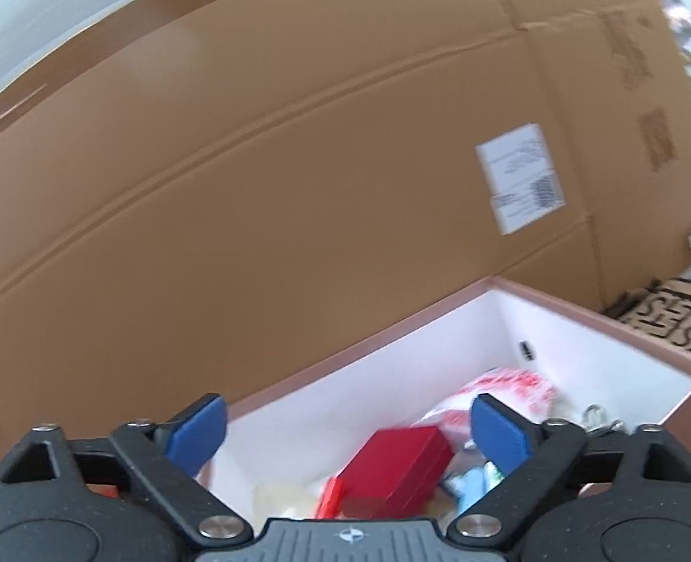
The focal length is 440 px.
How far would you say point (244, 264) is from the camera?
0.36 m

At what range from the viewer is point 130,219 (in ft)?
1.11

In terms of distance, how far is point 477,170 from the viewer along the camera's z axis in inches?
15.39

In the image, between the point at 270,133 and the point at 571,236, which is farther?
the point at 571,236

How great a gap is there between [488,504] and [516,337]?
0.37 metres

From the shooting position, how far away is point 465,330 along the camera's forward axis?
41.2 cm

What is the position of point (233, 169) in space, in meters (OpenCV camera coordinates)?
(-0.093, -0.093, 0.348)

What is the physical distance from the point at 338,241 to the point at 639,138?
400 millimetres

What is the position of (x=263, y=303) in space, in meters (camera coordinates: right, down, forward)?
(-0.071, 0.019, 0.375)

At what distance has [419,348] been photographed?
0.41 meters

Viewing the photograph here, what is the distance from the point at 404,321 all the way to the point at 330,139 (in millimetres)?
176

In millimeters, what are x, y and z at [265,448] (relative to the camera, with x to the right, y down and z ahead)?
(-77, 160, 393)

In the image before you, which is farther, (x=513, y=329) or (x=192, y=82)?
(x=513, y=329)

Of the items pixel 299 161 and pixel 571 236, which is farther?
pixel 571 236

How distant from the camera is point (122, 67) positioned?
314mm

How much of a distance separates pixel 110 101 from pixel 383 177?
25.2cm

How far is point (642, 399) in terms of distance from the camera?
23.0 centimetres

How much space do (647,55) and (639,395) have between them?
465 millimetres

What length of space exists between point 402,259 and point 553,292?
181 millimetres

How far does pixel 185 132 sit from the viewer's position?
0.34 m

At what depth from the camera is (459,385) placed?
1.383ft
